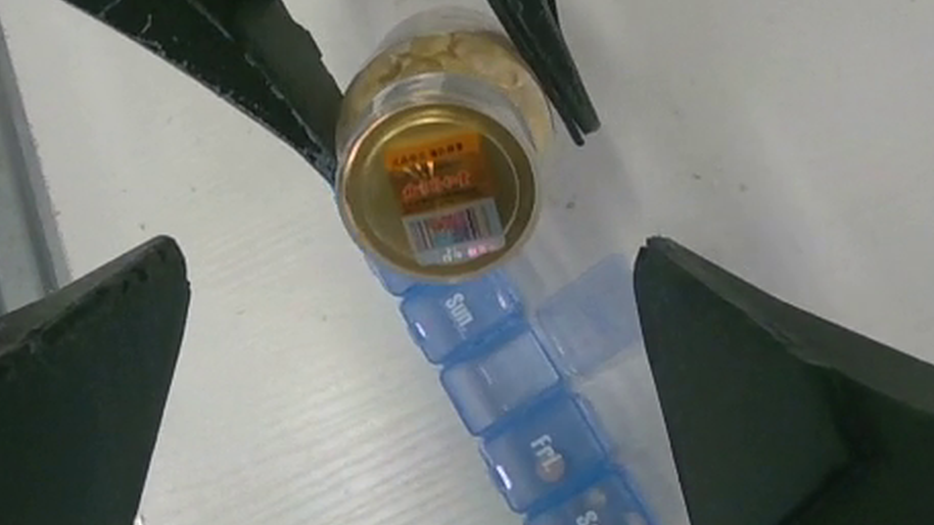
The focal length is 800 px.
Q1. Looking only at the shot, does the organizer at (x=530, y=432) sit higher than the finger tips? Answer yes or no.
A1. No.

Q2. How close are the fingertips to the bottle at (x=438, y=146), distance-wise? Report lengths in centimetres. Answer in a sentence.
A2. The fingertips are 2.1 cm from the bottle at (x=438, y=146).

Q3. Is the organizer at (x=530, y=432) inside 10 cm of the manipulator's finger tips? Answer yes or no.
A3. no

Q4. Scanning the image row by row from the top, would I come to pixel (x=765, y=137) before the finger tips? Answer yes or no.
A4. Yes.

